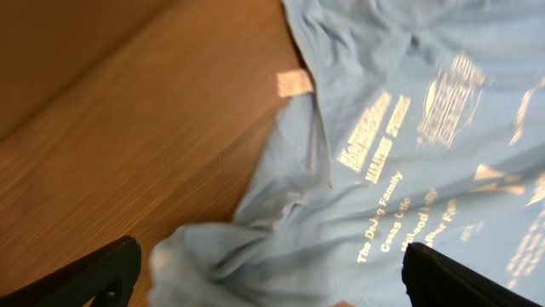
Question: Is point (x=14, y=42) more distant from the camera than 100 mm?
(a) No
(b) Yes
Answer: b

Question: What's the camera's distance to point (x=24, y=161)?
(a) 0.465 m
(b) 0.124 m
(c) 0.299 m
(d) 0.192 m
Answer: c

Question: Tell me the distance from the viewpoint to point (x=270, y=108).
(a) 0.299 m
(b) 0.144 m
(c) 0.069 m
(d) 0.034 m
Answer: a

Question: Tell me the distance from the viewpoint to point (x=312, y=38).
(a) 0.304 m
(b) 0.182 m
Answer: a

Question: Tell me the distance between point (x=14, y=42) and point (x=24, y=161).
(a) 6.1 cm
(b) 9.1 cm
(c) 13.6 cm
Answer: c

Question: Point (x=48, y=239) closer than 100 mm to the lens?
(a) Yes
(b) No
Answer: b

